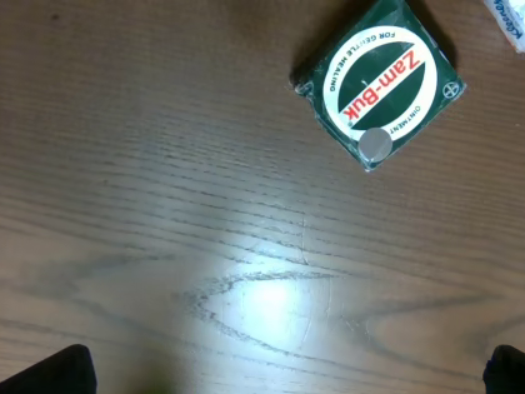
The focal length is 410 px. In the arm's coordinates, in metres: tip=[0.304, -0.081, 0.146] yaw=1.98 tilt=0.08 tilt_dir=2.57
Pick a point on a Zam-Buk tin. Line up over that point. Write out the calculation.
Zam-Buk tin: at (380, 78)
Going straight down, the gripper lands at: (269, 175)
Error right in the picture ~ 0.054 m
Error up in the picture ~ 0.056 m
Picture right, in the arm's axes = (cos(yaw), sin(yaw)) = (cos(1.98), sin(1.98)) = (-0.398, 0.917)
Picture up, in the arm's axes = (-sin(yaw), cos(yaw)) = (-0.917, -0.398)
Move = error right * picture right + error up * picture up = 0.054 * (-0.398, 0.917) + 0.056 * (-0.917, -0.398) = (-0.073, 0.027) m
Goal = tip + move = (0.304, -0.081) + (-0.073, 0.027) = (0.231, -0.054) m
Length of the move = sqrt((-0.073)**2 + 0.027**2) = 0.078 m
Lined up to begin with (within 0.02 m)? 0.078 >= 0.02, so no
